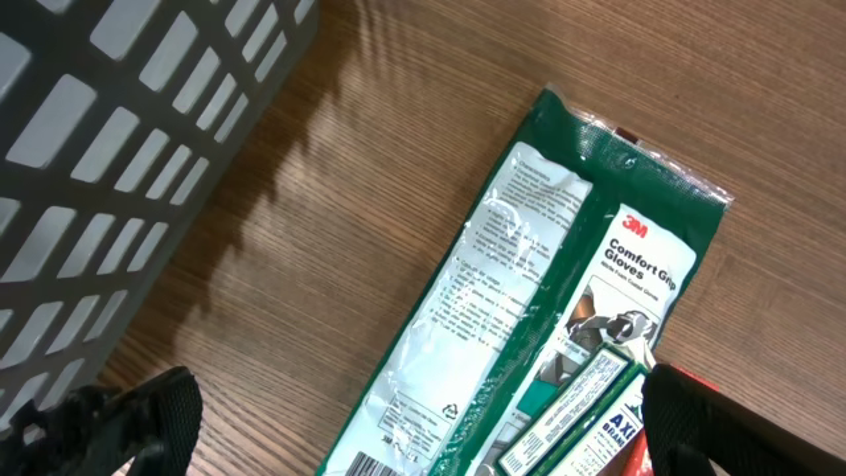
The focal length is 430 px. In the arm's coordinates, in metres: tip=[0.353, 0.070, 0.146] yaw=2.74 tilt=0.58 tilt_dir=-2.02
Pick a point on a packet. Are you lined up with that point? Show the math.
Packet: at (454, 377)
Spot straight below the gripper: (415, 332)
Error right in the picture ~ 0.021 m
Error up in the picture ~ -0.024 m
Picture right, in the arm's axes = (cos(yaw), sin(yaw)) = (cos(2.74), sin(2.74)) = (-0.920, 0.391)
Picture up, in the arm's axes = (-sin(yaw), cos(yaw)) = (-0.391, -0.920)
Move = error right * picture right + error up * picture up = 0.021 * (-0.920, 0.391) + (-0.024) * (-0.391, -0.920) = (-0.010, 0.030) m
Target = tip + move = (0.353, 0.070) + (-0.010, 0.030) = (0.343, 0.100) m
Length of the move = sqrt((-0.010)**2 + 0.030**2) = 0.032 m
Lined up (within 0.02 m)? 0.032 >= 0.02, so no
